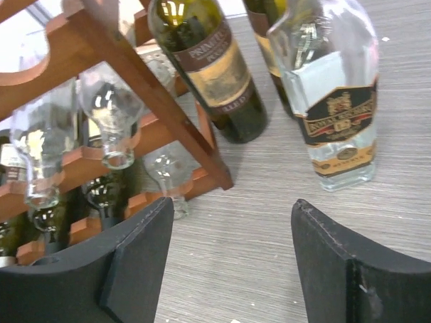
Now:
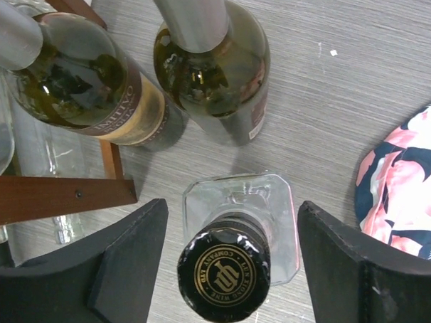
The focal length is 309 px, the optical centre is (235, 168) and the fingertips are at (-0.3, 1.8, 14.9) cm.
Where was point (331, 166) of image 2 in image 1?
[415, 112]
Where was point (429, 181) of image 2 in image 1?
out of view
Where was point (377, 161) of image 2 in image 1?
out of view
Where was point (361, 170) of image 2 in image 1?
out of view
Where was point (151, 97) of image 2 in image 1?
[238, 52]
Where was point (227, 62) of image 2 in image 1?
out of view
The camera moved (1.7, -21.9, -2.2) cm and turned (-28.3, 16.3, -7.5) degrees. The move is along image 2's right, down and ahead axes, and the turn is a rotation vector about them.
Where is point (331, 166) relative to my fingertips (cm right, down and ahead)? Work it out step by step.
In image 1: (415, 112)
Lens distortion: small
Corrected for the turn = (415, 112) rotated by (28.3, -16.3, 7.5) degrees = (351, -34)
Shift in y = -34 - 166 = -200 px
Pixels from centre = -34 - 168 = -202 px
Depth = (focal length × move down - pixels from centre × move ahead) / shift = (309 × (-21.9) - (-202) × (-2.2)) / (-200) = (-6767.1 - 444.4) / (-200) = -7211.5 / (-200) = 36.1 cm
Right of the camera = (x - centre x) × depth / focal length = (331 - 235) × 36.1 / 309 = 11.2 cm
Down from the camera = (y - centre y) × depth / focal length = (166 - 168) × 36.1 / 309 = -0.2 cm
Offset = (right, down, depth) - fingertips = (11.2, -0.2, 36.1) - (-0.3, 1.8, 14.9) = (11.5, -2.0, 21.2) cm
If I closed now, would that point be between the fingertips? no
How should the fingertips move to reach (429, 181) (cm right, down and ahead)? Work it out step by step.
In image 1: out of view, so can't triangulate
Estimated depth ≈ 30.5 cm
Right of the camera ≈ 19.3 cm
Down from the camera ≈ 1.3 cm
Offset = (right, down, depth) - fingertips = (19.3, 1.3, 30.5) - (-0.3, 1.8, 14.9) = (19.6, -0.5, 15.6) cm
If I closed now, would that point be between the fingertips? no
